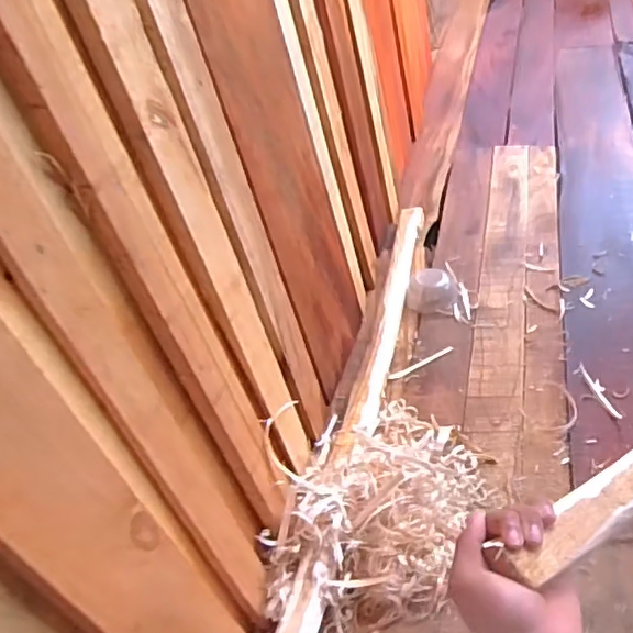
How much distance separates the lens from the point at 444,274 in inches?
43.02

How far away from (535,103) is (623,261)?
0.727 m

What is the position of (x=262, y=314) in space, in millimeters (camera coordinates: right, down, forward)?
(-50, 2, 773)

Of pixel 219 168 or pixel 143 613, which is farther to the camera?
pixel 219 168

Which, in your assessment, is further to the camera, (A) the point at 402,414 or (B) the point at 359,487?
(A) the point at 402,414

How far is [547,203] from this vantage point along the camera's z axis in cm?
126.3

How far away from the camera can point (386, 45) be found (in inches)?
54.32

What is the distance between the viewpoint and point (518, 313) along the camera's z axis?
1.014 meters

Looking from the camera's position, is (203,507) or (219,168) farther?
(219,168)

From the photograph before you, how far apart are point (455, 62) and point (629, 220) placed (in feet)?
3.036

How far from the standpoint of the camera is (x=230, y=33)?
2.428 ft

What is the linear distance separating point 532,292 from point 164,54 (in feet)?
2.180

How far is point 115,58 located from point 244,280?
238 mm

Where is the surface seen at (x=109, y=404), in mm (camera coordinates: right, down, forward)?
(-143, 69, 534)

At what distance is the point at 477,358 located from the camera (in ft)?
3.140

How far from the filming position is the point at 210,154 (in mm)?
691

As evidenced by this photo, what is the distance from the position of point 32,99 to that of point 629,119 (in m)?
1.385

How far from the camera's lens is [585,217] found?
46.95 inches

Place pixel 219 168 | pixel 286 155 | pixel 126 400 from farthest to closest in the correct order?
pixel 286 155, pixel 219 168, pixel 126 400

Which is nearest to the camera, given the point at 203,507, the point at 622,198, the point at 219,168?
the point at 203,507

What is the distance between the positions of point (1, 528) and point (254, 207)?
17.28 inches

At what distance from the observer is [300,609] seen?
680 mm

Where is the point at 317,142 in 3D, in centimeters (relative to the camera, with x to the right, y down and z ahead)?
(1.5, -23.7, 95.4)
